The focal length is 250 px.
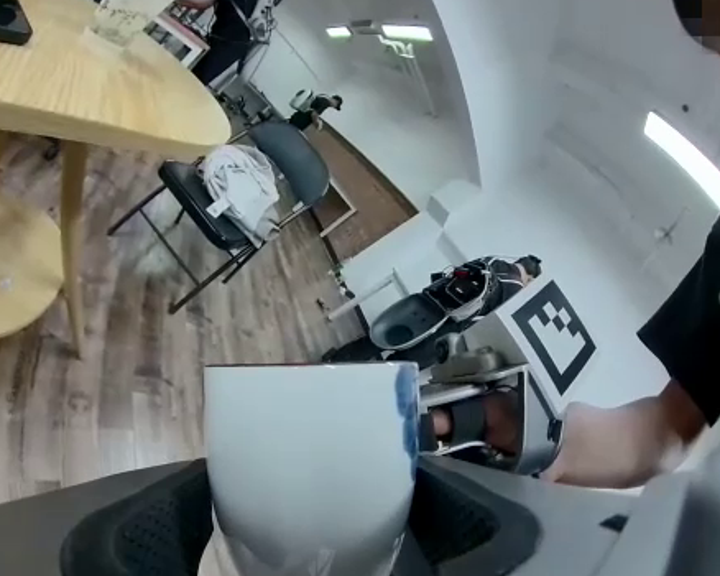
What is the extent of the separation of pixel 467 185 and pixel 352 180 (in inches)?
72.03

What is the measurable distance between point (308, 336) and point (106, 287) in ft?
4.230

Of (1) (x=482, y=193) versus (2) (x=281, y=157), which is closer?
(2) (x=281, y=157)

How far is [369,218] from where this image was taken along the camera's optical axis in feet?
11.894

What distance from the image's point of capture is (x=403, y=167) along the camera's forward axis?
3.625 meters

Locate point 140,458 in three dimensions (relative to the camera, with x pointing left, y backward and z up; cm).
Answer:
(56.9, -39.2, -43.0)

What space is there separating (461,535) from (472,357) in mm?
115

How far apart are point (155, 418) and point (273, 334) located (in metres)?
0.855

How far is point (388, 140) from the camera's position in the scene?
3940 millimetres

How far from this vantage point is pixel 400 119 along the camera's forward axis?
398.6 cm

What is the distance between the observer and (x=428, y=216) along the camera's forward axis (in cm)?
317.1

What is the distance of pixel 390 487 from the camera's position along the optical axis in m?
0.054

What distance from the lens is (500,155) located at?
8.646 ft

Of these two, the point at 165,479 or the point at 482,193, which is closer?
the point at 165,479

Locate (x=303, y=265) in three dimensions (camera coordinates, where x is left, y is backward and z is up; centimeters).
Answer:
(57.1, -251.7, 23.7)

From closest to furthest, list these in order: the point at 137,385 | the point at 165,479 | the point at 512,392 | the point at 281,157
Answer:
the point at 165,479 < the point at 512,392 < the point at 137,385 < the point at 281,157

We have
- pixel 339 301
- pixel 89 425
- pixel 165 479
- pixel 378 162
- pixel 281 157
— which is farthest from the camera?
pixel 378 162

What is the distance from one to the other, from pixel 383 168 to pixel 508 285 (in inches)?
118.51

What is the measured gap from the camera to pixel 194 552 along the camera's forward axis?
0.039 metres

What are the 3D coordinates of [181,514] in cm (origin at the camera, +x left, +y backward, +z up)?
(4.8, -3.9, -6.2)

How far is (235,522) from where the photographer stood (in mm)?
45

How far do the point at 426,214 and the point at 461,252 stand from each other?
67.7 centimetres

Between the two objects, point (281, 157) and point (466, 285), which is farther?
point (466, 285)
